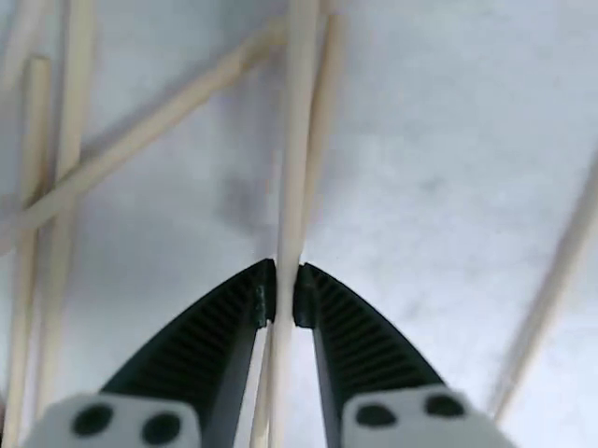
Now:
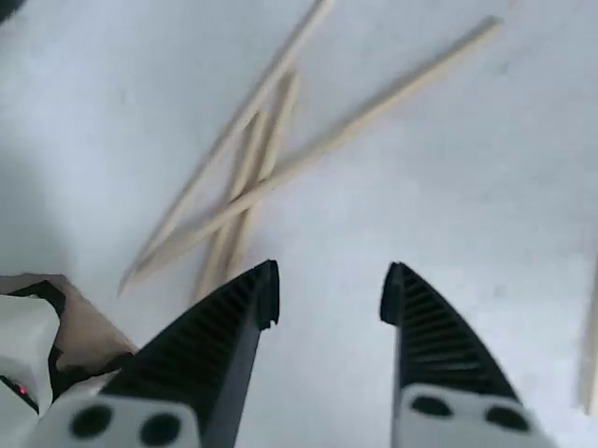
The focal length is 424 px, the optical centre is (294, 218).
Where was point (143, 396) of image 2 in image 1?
on the gripper
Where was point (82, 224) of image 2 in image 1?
out of view
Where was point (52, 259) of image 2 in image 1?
out of view
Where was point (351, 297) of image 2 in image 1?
hidden
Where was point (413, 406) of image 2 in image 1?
on the gripper
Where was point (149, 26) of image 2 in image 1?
out of view
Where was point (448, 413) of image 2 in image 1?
on the gripper
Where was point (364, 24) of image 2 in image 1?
out of view
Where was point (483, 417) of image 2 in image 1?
on the gripper
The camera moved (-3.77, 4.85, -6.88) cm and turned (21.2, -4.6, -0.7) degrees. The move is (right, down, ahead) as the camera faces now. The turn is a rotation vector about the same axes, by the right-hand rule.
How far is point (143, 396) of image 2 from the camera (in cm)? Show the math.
Same point in image 1: it moves with the camera, so can't triangulate
Estimated depth ≈ 8.1 cm
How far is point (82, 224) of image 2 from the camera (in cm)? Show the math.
Same point in image 1: out of view, so can't triangulate
Estimated depth ≈ 20.8 cm
